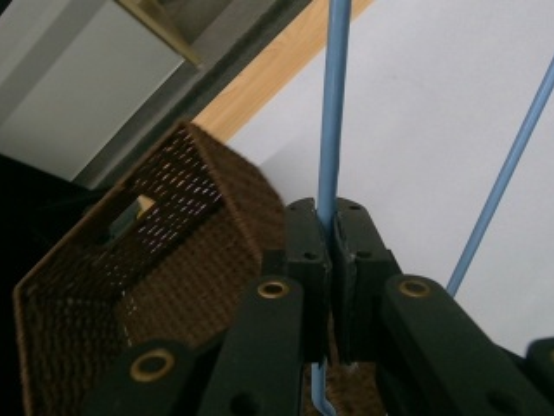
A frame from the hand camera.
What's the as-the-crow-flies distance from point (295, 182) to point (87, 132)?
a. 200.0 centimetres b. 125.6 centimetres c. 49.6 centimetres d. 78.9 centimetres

b

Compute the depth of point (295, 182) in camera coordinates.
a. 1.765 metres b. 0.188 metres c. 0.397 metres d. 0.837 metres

c

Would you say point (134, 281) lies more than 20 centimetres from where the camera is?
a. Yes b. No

a

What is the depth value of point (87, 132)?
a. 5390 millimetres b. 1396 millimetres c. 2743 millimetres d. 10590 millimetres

b

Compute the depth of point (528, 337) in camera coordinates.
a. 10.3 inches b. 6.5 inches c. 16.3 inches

a

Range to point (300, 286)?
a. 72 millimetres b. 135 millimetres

a

